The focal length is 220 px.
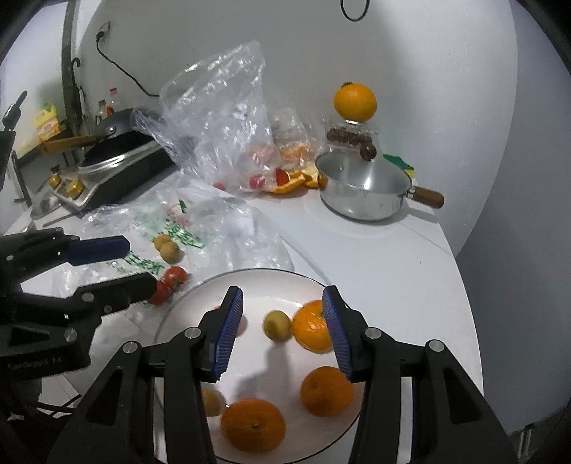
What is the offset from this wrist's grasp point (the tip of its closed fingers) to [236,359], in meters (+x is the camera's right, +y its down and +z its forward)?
(-0.041, 0.073, 0.036)

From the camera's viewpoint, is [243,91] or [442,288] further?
[243,91]

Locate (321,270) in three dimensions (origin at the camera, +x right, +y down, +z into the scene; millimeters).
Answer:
(47, 44, 256)

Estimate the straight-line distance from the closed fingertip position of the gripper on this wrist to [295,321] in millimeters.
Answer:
54

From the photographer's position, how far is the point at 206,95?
0.298 m

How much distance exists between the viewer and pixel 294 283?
0.676 feet

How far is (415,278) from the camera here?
0.797 feet

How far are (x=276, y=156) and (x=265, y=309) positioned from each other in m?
0.266

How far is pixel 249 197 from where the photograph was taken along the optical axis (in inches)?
14.83

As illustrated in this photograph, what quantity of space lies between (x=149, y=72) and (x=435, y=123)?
93.7 centimetres

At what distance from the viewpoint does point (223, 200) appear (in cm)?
29.6

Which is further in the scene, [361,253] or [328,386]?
[361,253]

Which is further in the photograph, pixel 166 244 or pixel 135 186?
pixel 135 186

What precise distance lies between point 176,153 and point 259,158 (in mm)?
197

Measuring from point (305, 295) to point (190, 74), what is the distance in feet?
1.176

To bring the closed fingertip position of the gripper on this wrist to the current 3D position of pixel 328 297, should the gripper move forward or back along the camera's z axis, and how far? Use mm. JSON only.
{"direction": "back", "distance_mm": 25}

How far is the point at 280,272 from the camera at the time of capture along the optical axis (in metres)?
0.209

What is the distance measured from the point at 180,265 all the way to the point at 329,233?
20.7 cm

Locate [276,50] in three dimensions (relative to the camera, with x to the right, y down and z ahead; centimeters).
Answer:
(-1.6, -48.6, 43.5)

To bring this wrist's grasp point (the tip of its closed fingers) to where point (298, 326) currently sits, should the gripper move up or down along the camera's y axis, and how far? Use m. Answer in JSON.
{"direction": "down", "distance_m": 0.037}

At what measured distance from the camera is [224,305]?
0.099 m

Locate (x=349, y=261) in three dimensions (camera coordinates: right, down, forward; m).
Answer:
(0.086, 0.035, 0.269)

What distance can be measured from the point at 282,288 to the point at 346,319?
0.126 metres

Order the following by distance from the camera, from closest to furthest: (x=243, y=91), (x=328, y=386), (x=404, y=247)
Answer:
(x=328, y=386) < (x=404, y=247) < (x=243, y=91)

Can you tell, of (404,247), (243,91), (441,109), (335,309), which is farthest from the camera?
(441,109)

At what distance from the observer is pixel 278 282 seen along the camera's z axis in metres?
0.209

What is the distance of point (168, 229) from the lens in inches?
12.12
